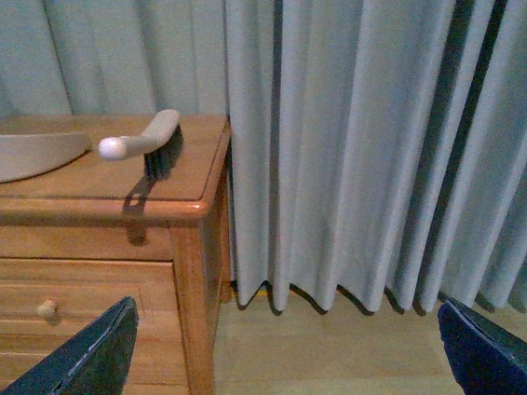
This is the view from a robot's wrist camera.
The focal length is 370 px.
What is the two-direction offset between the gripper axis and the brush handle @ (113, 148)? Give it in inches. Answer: It's 5.8 in left and 1.7 in down in the gripper's frame.
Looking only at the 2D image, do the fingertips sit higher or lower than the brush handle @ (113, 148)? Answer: In the 2D image, the fingertips appear lower than the brush handle @ (113, 148).
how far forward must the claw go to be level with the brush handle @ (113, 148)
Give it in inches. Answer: 10.8 in along the approach axis.
